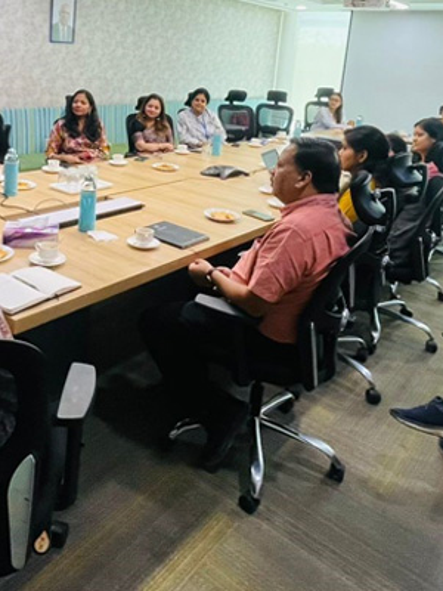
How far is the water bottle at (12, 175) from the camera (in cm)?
297.5
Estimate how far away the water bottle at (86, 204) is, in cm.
250.5
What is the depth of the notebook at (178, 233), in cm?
254.1
